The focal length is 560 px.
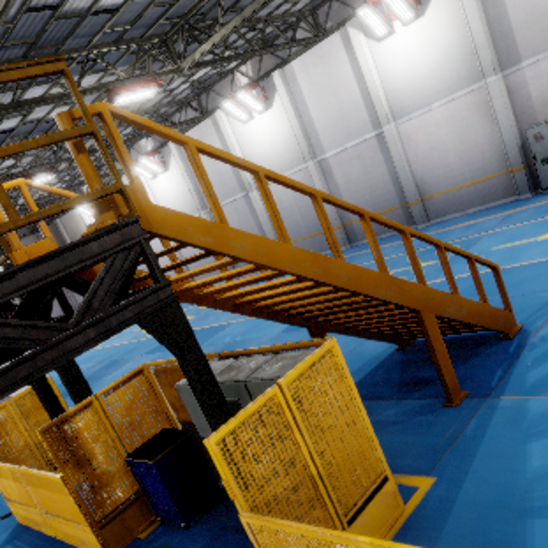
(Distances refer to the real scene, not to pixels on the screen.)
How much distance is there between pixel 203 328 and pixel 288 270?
16159 mm

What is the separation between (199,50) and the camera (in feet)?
56.4

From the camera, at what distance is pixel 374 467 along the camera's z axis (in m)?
6.10

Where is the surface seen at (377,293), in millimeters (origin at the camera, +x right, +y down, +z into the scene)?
(1336, 308, 7417)

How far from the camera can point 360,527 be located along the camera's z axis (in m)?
5.75

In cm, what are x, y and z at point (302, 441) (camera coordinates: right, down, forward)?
(27, 167, 539)

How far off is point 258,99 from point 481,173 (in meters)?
10.0

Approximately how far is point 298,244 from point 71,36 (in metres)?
15.3

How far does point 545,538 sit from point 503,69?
17712 millimetres

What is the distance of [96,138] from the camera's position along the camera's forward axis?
15.7ft

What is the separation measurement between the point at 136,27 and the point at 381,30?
9.16m

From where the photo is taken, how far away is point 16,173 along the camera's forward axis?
848 inches

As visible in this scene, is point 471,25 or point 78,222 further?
point 78,222

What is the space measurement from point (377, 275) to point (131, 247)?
145 inches

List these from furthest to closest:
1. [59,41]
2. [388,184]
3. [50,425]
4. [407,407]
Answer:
[388,184] → [59,41] → [407,407] → [50,425]

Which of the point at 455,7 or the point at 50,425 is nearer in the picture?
the point at 50,425

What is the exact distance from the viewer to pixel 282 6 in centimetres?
2103

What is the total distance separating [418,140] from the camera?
877 inches

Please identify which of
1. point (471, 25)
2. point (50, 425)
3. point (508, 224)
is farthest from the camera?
point (471, 25)

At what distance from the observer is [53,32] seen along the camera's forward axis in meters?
14.1

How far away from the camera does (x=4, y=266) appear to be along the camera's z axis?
13.0 metres

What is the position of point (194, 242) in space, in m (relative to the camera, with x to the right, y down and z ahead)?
(-0.78, -0.27, 5.54)

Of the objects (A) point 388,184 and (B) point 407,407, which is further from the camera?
(A) point 388,184
